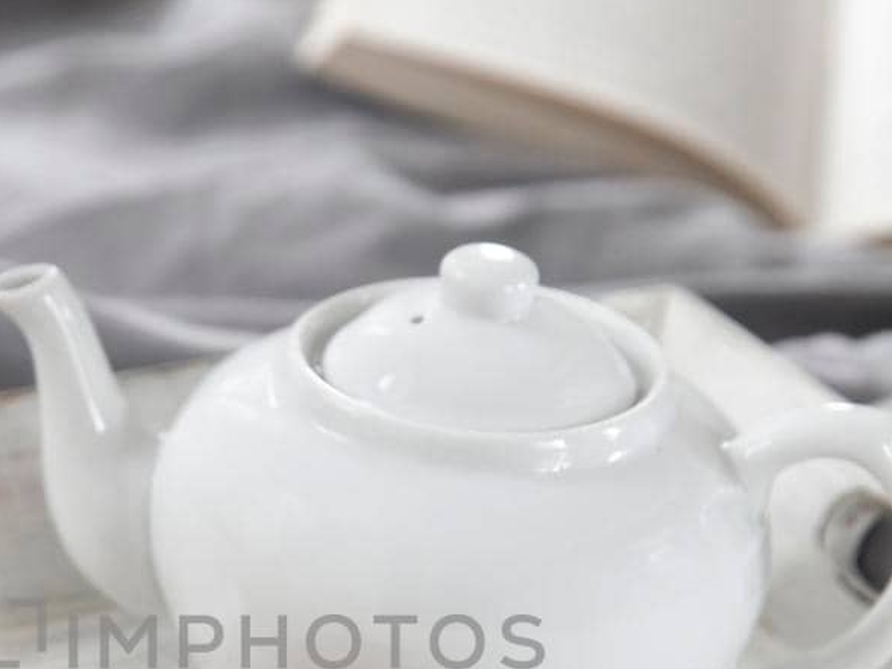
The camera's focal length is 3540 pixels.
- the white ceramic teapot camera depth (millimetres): 722
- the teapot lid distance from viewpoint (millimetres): 728
